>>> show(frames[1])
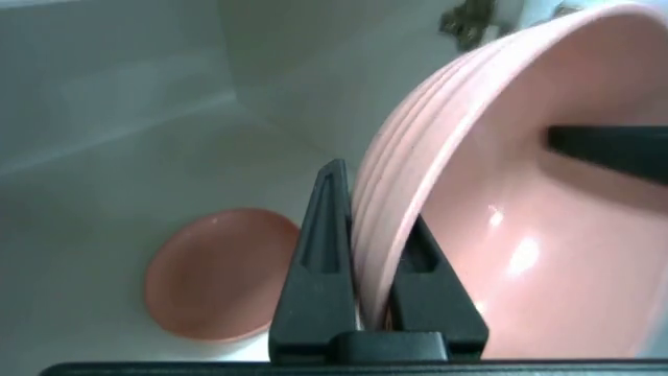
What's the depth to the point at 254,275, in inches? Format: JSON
{"estimate_in": 14.0}
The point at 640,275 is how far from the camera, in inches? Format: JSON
{"estimate_in": 6.0}
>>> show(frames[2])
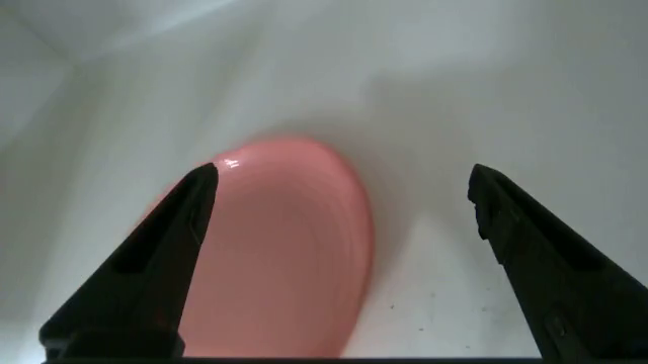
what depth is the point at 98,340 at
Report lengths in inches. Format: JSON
{"estimate_in": 2.3}
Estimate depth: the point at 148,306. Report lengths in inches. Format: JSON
{"estimate_in": 2.8}
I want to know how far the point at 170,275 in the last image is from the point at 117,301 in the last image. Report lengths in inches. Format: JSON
{"estimate_in": 0.6}
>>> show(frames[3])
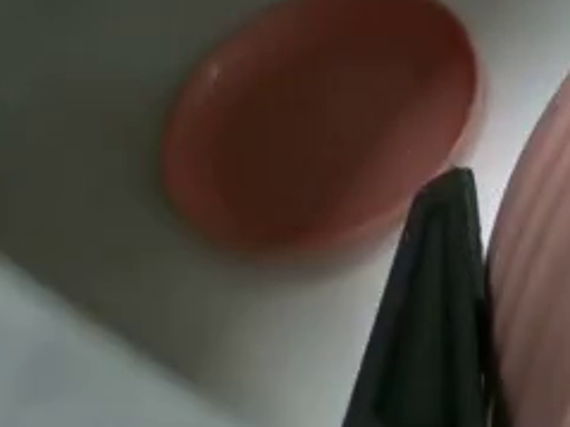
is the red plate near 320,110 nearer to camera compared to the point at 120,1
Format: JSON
{"estimate": true}
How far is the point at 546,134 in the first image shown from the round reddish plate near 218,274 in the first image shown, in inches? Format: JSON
{"estimate_in": 12.4}
